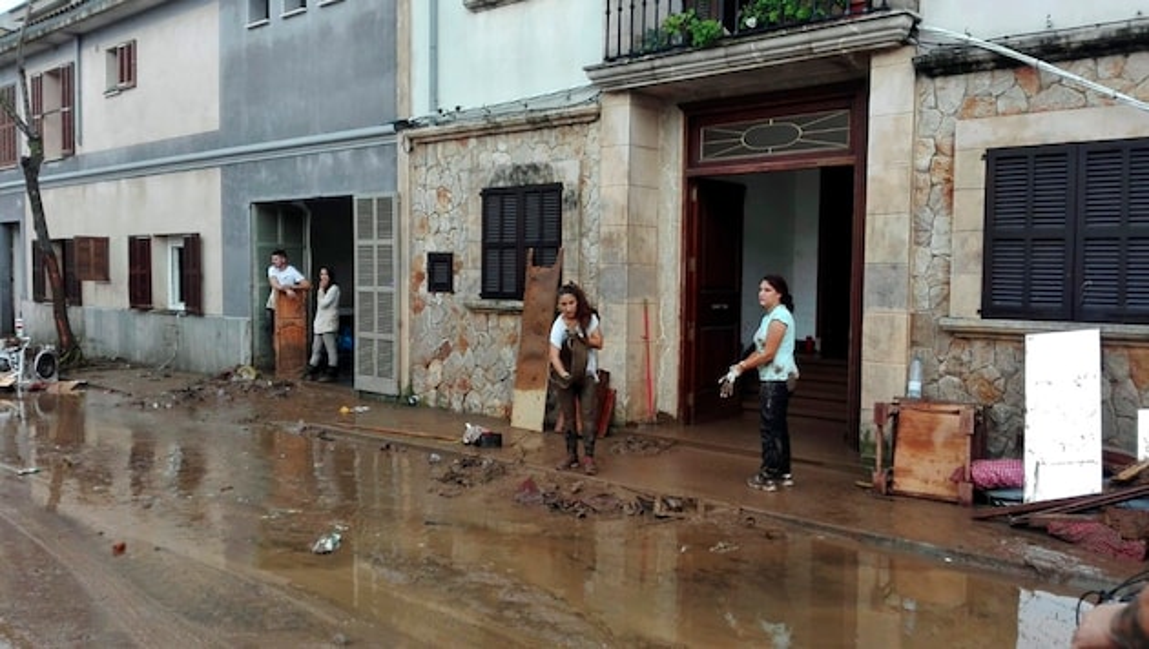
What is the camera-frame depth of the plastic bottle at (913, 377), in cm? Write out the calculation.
Opposite edges: (917, 356), (913, 398)
Actual size across the view ≈ 33.5 cm
Apparent size = √((917 - 913)² + (398 - 356)²) = 42 px
Focal length ≈ 930 px
Distance = focal length · actual size / apparent size = 930 · 33.5 / 42 = 741.8 cm
